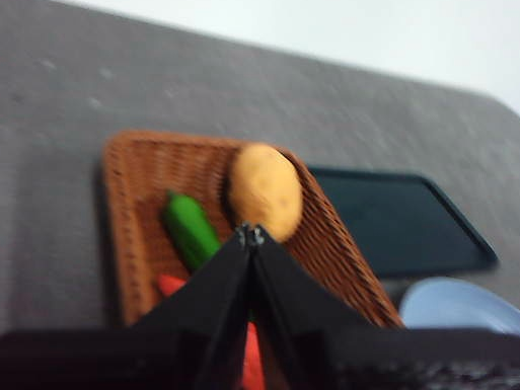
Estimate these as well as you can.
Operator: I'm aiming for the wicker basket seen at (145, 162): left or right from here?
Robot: Left.
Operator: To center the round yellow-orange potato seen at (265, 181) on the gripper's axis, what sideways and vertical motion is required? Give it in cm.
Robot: Right by 1.1 centimeters, down by 9.5 centimeters.
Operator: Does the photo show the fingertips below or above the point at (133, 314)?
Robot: Above.
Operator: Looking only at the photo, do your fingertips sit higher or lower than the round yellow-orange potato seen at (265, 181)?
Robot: Lower.
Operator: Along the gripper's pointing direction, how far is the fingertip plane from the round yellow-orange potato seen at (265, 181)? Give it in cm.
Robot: 25.5 centimeters.
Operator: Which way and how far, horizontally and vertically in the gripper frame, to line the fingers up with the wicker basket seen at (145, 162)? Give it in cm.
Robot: Left by 9.3 centimeters, down by 8.2 centimeters.
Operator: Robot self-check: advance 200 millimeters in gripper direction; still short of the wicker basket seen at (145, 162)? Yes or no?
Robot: Yes.
